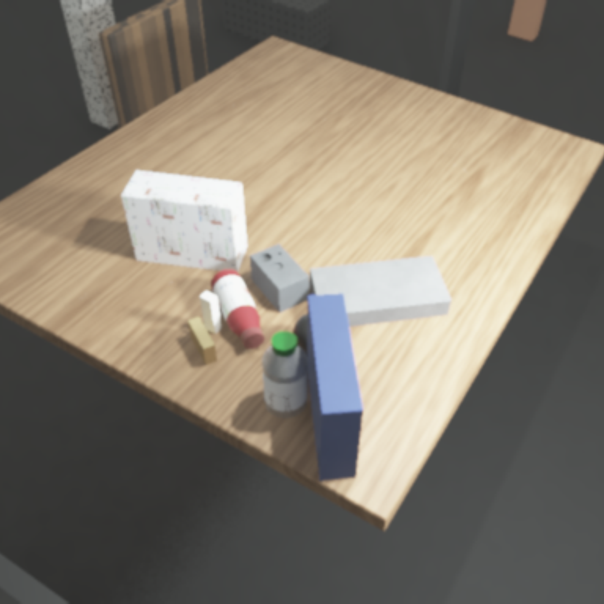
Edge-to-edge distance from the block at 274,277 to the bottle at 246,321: 2.3 cm
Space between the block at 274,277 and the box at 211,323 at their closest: 8.6 cm
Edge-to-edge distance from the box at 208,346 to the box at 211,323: 1.0 cm
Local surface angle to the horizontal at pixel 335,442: 90 degrees
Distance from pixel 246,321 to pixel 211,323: 5.5 cm
